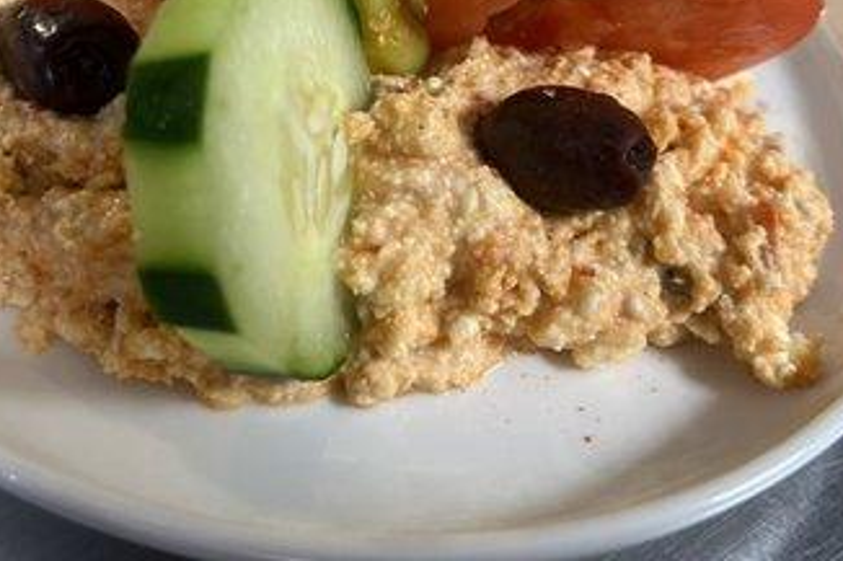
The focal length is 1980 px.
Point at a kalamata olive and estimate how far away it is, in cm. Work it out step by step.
Location: (567, 148)
Edges: (477, 130), (650, 166)
Apparent span = sqrt((650 - 477)**2 + (166 - 130)**2) = 177 px
Real span ~ 2.4 cm
Distance from the camera = focal length * real span / apparent span = 1980 * 2.4 / 177 = 26.8 cm
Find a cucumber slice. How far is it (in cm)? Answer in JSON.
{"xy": [244, 156], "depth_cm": 24.6}
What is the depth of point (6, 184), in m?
0.276
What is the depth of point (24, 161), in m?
0.279
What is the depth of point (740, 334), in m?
0.276
